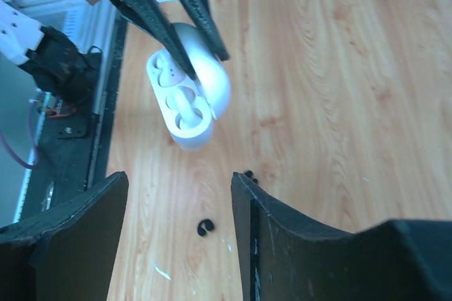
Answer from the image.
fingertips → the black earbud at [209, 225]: 27.8 cm.
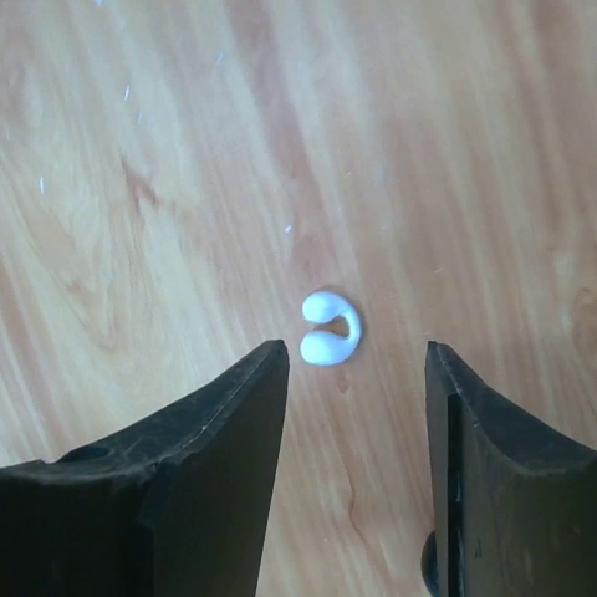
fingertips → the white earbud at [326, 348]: 6.0 cm.
